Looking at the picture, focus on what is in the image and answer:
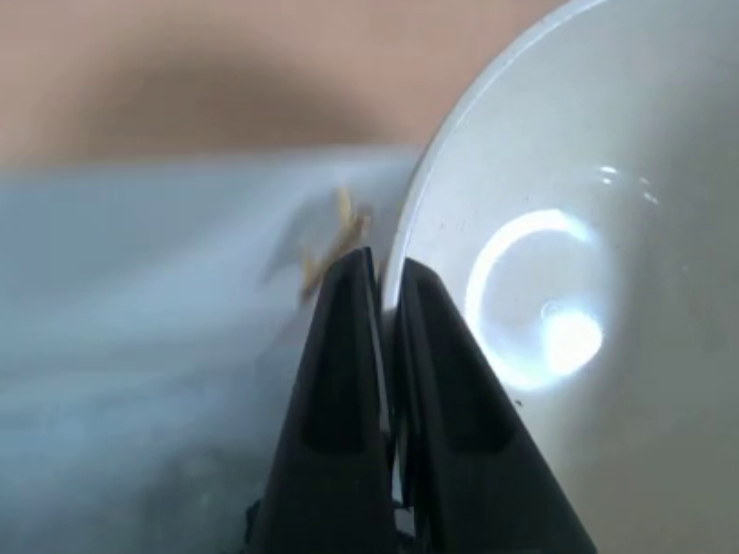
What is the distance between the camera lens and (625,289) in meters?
0.169

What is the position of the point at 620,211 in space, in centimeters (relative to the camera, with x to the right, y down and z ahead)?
(6.8, -1.8, 16.5)

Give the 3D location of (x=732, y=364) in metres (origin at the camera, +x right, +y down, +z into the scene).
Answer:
(0.098, 0.024, 0.164)

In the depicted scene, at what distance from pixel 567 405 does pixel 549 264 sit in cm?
4.0

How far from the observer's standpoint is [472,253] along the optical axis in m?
0.155

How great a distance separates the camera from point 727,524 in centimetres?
15.1

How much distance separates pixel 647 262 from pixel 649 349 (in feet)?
0.080

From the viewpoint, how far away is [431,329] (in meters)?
0.093

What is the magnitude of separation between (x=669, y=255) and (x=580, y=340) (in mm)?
33

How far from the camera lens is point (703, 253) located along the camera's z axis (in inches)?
6.52

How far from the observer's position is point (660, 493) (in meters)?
0.158

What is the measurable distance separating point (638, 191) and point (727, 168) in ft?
0.069

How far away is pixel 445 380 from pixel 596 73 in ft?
0.281

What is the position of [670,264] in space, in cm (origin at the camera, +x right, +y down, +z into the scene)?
(8.3, -0.3, 16.8)

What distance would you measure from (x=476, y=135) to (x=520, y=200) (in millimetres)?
33

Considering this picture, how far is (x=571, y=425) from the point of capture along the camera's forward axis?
0.167m

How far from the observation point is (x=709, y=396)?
0.164 metres

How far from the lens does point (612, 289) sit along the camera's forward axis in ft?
0.554
